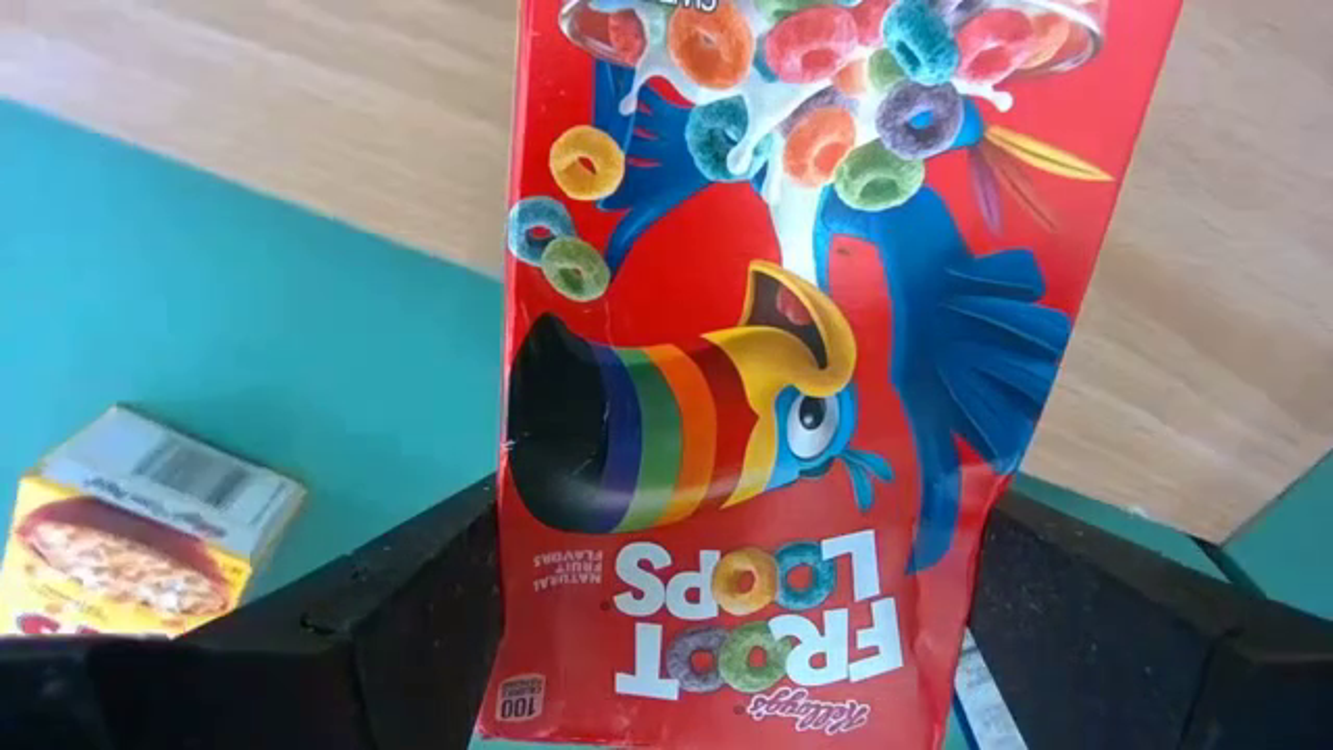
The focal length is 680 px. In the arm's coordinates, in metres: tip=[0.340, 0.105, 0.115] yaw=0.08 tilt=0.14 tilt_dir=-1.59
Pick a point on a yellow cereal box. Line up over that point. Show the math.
Yellow cereal box: at (151, 517)
Going straight down, the gripper lands at: (735, 499)
Gap right in the picture ≈ -0.179 m
Gap up in the picture ≈ -0.069 m
Picture right, in the arm's axes = (cos(yaw), sin(yaw)) = (cos(0.08), sin(0.08)) = (0.997, 0.080)
Picture up, in the arm's axes = (-sin(yaw), cos(yaw)) = (-0.080, 0.997)
Move = gap right × picture right + gap up × picture up = -0.179 × (0.997, 0.080) + (-0.069) × (-0.080, 0.997) = (-0.173, -0.083) m
Target = tip + move = (0.340, 0.105) + (-0.173, -0.083) = (0.167, 0.022) m
Distance to move = √((-0.173)² + (-0.083)²) = 0.192 m
Lined up before the move (within 0.02 m)? 0.192 ≥ 0.02, so no
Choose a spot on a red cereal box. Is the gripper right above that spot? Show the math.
Red cereal box: at (817, 173)
Going straight down, the gripper lands at: (735, 499)
Gap right in the picture ≈ 0.007 m
Gap up in the picture ≈ 0.053 m
Picture right, in the arm's axes = (cos(yaw), sin(yaw)) = (cos(0.08), sin(0.08)) = (0.997, 0.080)
Picture up, in the arm's axes = (-sin(yaw), cos(yaw)) = (-0.080, 0.997)
Move = gap right × picture right + gap up × picture up = 0.007 × (0.997, 0.080) + 0.053 × (-0.080, 0.997) = (0.003, 0.053) m
Target = tip + move = (0.340, 0.105) + (0.003, 0.053) = (0.343, 0.158) m
Distance to move = √(0.003² + 0.053²) = 0.053 m
Lined up (within 0.02 m)? 0.053 ≥ 0.02, so no
